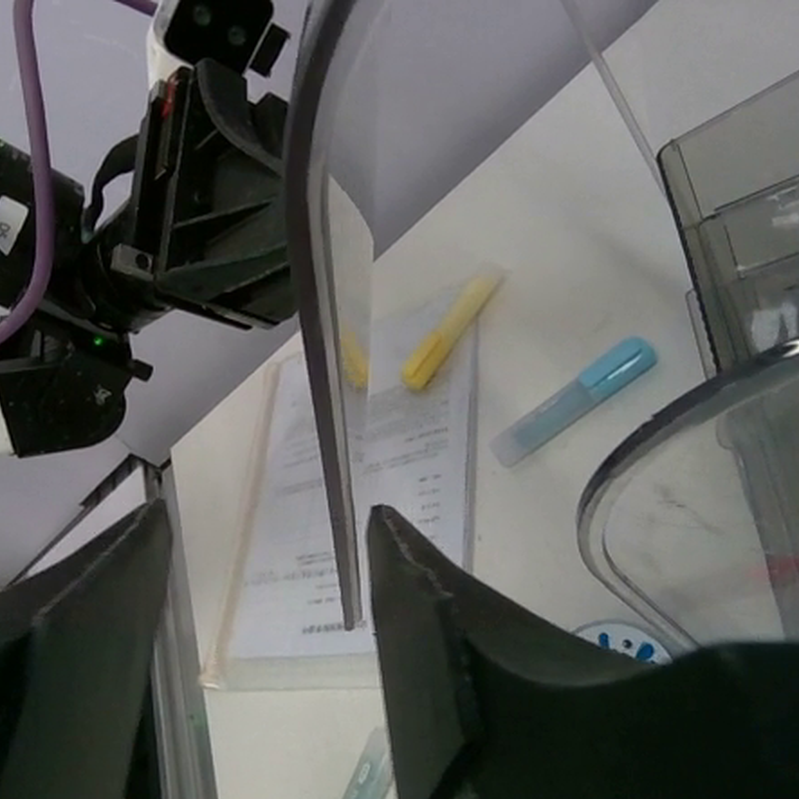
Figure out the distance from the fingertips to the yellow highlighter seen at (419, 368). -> 0.43m
